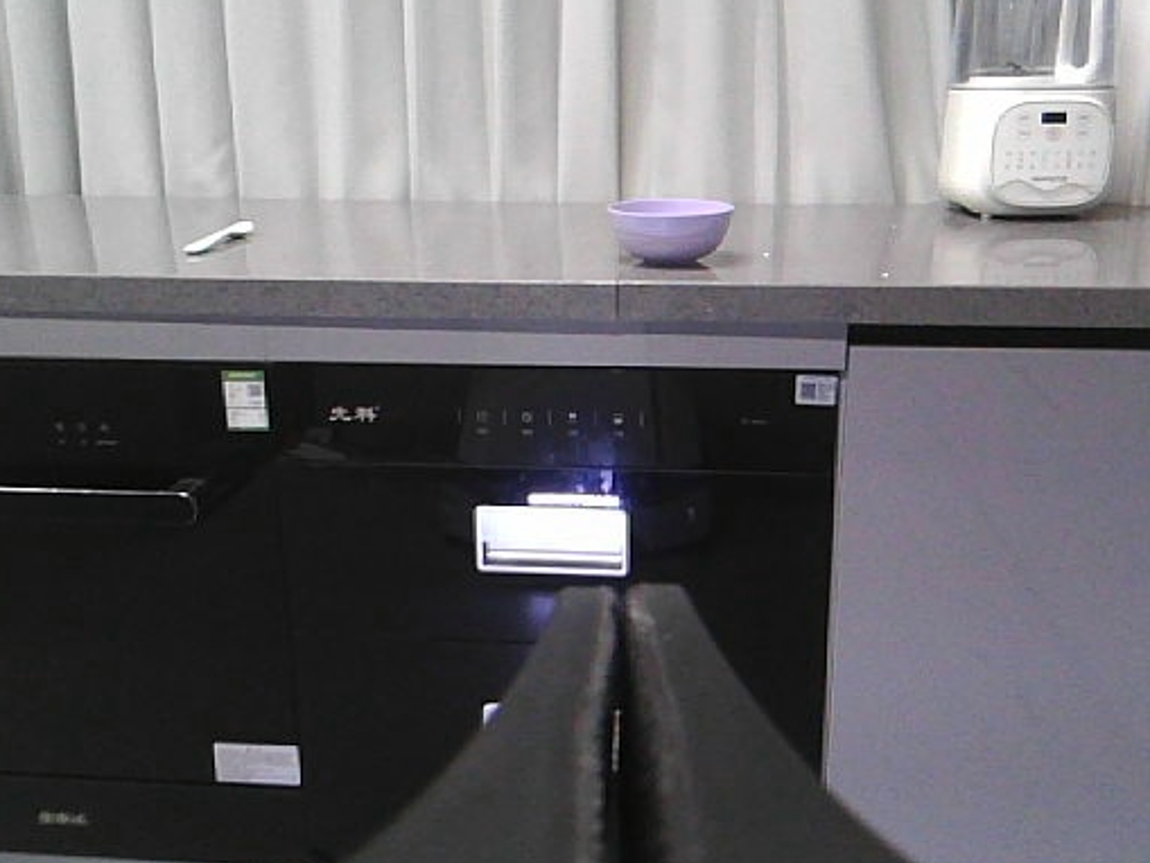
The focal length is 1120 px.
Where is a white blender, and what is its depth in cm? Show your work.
Location: (1029, 96)
Edges: (954, 64), (1112, 73)
Span in the image = √((1112 - 954)² + (73 - 64)²) = 158 px
Physical span ≈ 18.9 cm
Distance = focal length × physical span / span in the image = 1120 × 18.9 / 158 = 134.0 cm
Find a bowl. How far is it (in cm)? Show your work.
Location: (663, 231)
Edges: (615, 232), (726, 232)
Span in the image = 726 - 615 = 111 px
Physical span ≈ 11.3 cm
Distance = focal length × physical span / span in the image = 1120 × 11.3 / 111 = 114.0 cm
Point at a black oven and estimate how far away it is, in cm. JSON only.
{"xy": [222, 604], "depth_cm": 123.2}
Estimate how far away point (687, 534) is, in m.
1.131
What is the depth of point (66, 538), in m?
1.223
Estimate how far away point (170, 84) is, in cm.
170.7
